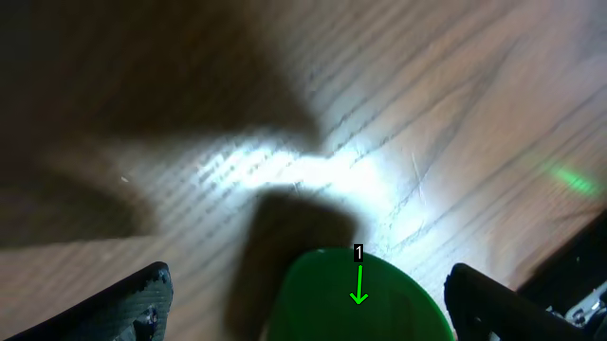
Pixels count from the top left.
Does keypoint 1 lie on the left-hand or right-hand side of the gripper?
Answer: From what I can see, right.
